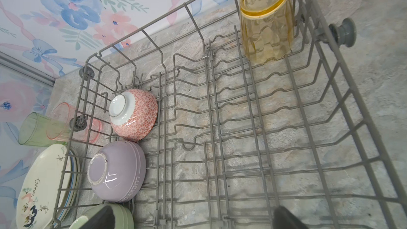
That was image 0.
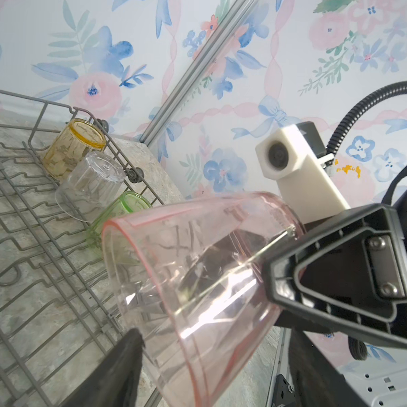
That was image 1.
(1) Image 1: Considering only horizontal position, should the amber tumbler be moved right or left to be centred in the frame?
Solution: Right
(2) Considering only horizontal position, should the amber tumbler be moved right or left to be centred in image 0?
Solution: Left
